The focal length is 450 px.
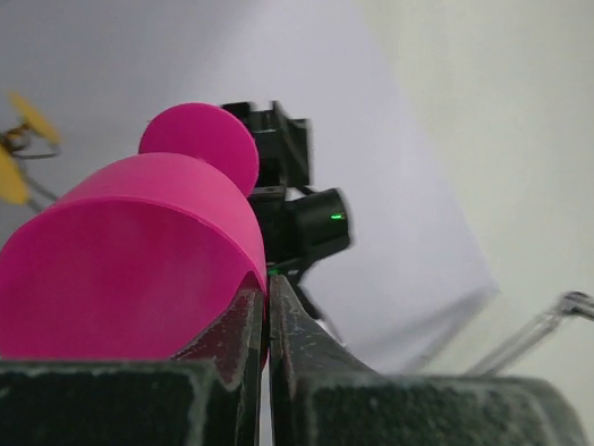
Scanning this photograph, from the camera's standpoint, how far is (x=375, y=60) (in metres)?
0.851

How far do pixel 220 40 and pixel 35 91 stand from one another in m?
0.314

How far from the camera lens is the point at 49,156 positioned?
702 mm

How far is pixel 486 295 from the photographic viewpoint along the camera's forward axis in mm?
1040

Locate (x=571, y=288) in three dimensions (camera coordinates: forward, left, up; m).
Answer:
(1.121, -0.676, -0.162)

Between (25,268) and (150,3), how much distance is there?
71.0 centimetres

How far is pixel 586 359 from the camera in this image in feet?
3.654

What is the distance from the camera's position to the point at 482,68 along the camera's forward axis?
95.0cm

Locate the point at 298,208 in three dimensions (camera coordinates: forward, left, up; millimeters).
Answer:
(476, -1, 16)

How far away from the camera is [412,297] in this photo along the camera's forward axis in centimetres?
96.9

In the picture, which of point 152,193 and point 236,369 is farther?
point 152,193

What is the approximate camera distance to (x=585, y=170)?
3.510 feet

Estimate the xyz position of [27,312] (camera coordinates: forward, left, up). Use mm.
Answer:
(136, 86, -29)

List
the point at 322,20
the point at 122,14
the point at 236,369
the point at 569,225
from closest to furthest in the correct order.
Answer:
1. the point at 236,369
2. the point at 122,14
3. the point at 322,20
4. the point at 569,225

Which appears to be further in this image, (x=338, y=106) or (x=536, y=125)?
(x=536, y=125)

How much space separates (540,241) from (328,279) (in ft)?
1.766

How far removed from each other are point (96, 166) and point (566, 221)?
103.6 centimetres

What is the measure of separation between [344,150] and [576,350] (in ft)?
2.547

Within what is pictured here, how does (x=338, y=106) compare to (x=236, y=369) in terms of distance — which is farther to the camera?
(x=338, y=106)

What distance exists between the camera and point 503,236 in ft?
3.369

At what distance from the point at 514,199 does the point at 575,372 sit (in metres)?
0.470

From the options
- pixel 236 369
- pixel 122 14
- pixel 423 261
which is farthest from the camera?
pixel 423 261

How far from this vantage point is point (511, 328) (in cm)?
108.8
